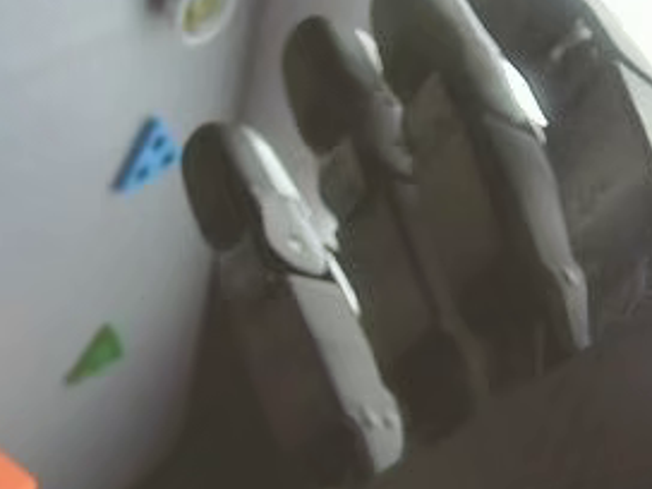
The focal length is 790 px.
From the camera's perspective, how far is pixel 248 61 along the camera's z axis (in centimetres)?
55.0

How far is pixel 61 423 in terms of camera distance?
0.643 metres

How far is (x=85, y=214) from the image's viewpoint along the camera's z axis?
501mm

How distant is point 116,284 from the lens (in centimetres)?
58.4

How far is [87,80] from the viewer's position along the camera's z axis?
16.96 inches

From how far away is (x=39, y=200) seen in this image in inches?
17.97

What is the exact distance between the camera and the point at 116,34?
427mm

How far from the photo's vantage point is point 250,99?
57.7cm
